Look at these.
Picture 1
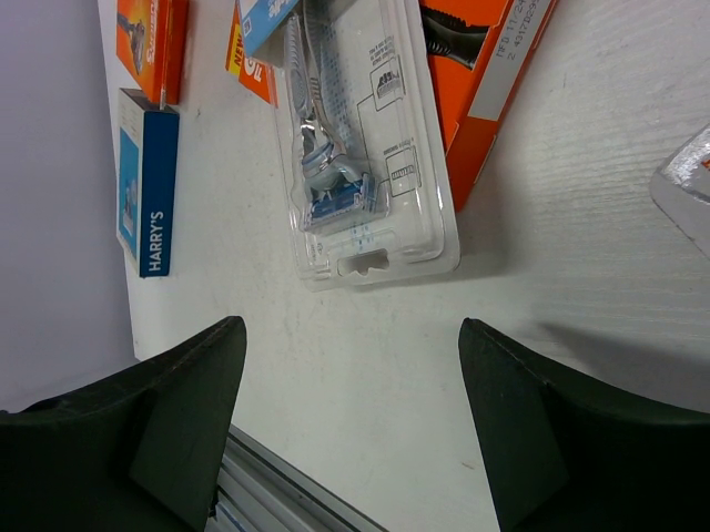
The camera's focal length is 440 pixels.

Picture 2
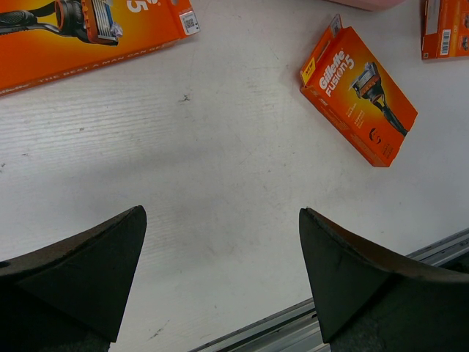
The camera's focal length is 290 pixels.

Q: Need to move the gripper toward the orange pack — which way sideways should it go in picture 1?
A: Right
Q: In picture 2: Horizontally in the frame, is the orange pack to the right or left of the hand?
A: Right
